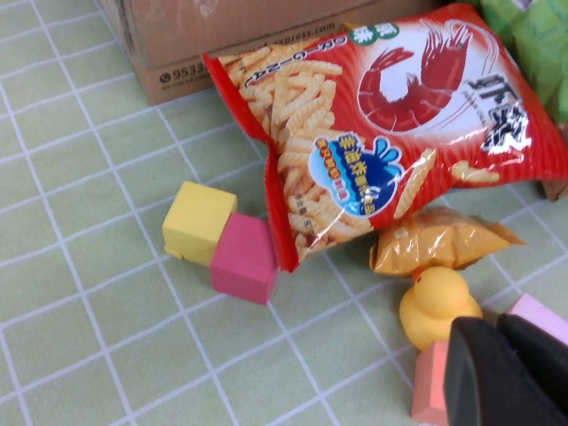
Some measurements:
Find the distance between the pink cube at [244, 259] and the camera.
roughly 0.311 metres
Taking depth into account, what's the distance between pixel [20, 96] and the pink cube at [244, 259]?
roughly 0.239 metres
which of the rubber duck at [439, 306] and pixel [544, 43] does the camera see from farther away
pixel [544, 43]
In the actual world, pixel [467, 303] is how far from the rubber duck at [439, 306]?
roughly 0.019 metres
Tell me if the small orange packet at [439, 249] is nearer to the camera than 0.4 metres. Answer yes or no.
yes
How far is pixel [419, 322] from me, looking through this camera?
roughly 0.319 metres
